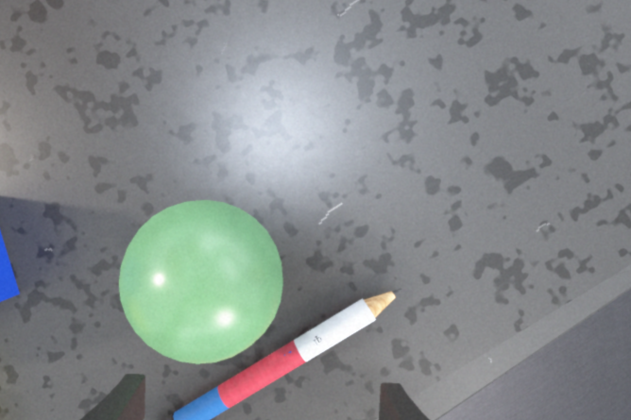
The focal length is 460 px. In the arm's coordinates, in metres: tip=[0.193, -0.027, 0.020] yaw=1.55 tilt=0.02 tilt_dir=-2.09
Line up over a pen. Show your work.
Pen: at (271, 367)
Where the gripper would land: (266, 348)
Error right in the picture ~ 0.002 m
Error up in the picture ~ -0.004 m
Picture right, in the arm's axes = (cos(yaw), sin(yaw)) = (cos(1.55), sin(1.55)) = (0.021, 1.000)
Picture up, in the arm's axes = (-sin(yaw), cos(yaw)) = (-1.000, 0.021)
Move = error right * picture right + error up * picture up = 0.002 * (0.021, 1.000) + (-0.004) * (-1.000, 0.021) = (0.004, 0.002) m
Goal = tip + move = (0.193, -0.027) + (0.004, 0.002) = (0.197, -0.025) m
Distance to move = sqrt(0.004**2 + 0.002**2) = 0.004 m
Lined up before moving (within 0.02 m)? 0.004 < 0.02, so yes
